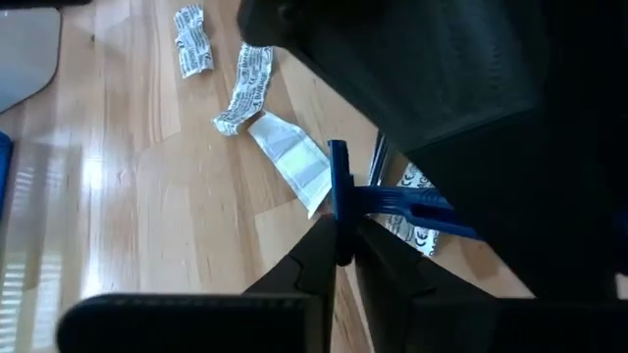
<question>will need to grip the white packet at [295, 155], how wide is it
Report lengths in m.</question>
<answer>About 0.027m</answer>
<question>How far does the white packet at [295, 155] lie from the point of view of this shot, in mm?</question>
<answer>About 196mm</answer>
